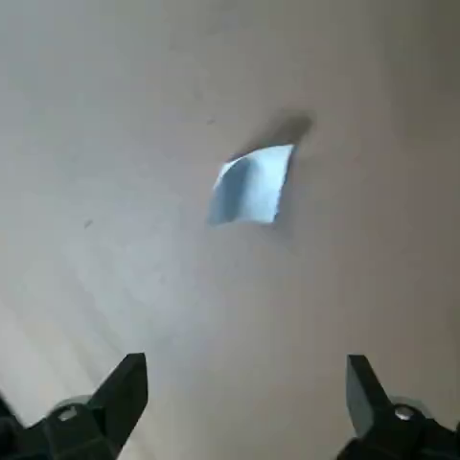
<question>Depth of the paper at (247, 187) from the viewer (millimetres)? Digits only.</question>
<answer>283</answer>
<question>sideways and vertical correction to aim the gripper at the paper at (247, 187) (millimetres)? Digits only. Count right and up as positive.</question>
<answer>-9, 73</answer>
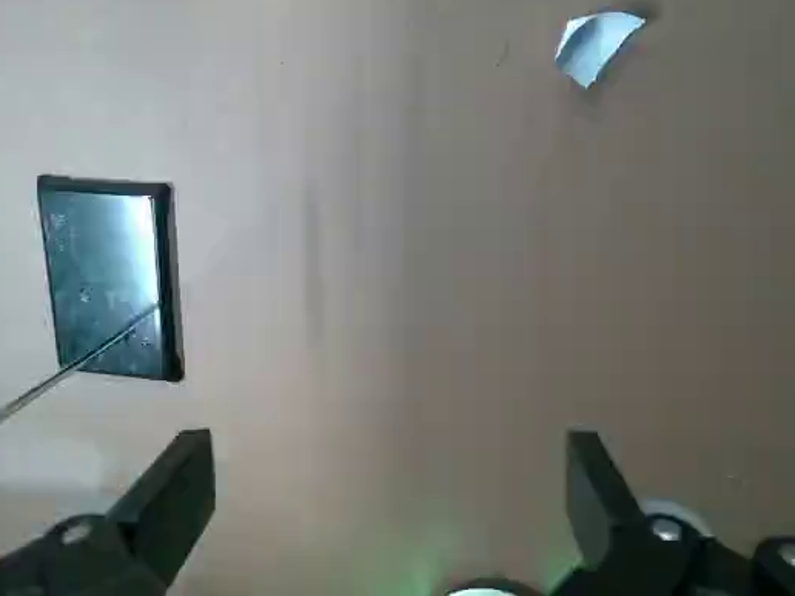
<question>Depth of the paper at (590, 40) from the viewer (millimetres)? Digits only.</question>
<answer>492</answer>
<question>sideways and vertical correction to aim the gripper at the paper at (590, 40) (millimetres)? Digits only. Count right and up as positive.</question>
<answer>142, 170</answer>
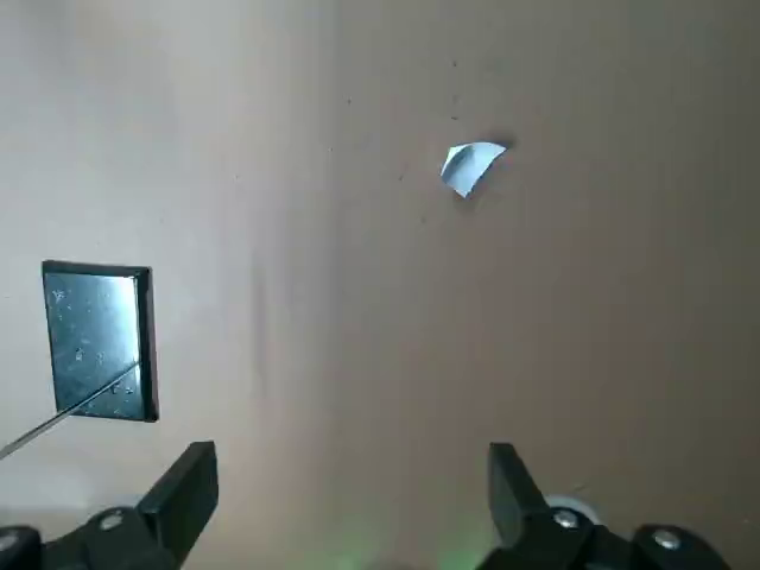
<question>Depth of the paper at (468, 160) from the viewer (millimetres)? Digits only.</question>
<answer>519</answer>
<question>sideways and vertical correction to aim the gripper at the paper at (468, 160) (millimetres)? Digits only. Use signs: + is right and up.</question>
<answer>105, 154</answer>
